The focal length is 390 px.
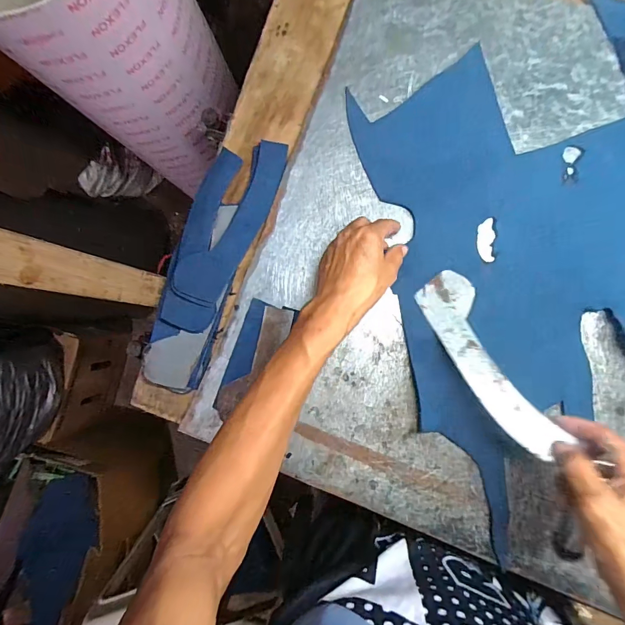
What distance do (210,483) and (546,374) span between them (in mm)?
362

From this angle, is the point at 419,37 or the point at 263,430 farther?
the point at 419,37

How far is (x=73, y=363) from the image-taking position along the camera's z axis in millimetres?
1148

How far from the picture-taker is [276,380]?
13.10 inches

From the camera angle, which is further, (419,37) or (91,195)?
(91,195)

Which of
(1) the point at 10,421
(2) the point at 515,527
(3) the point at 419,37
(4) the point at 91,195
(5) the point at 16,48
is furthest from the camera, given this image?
(4) the point at 91,195

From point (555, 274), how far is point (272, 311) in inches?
12.44

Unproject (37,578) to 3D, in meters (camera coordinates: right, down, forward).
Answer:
(-0.830, 0.803, 1.163)

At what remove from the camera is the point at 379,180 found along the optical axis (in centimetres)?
45.5

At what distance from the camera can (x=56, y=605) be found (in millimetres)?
1163

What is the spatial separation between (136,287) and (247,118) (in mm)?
249

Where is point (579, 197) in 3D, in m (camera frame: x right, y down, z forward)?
(0.293, -0.126, 0.424)

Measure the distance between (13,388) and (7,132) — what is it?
62.8cm

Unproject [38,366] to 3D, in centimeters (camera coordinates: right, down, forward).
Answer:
(-75.3, 14.8, 106.1)

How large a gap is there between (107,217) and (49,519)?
973 millimetres

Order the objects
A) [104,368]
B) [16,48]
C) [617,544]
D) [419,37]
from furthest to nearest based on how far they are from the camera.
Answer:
[104,368]
[16,48]
[419,37]
[617,544]

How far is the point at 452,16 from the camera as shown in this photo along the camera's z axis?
1.512ft

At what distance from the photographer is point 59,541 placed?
3.973 ft

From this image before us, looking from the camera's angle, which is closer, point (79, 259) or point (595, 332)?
point (79, 259)

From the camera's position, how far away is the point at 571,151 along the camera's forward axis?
17.12 inches

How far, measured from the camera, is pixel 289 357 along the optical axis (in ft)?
1.111

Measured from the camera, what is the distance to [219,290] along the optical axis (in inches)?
17.88

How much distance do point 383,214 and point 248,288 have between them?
0.182 m
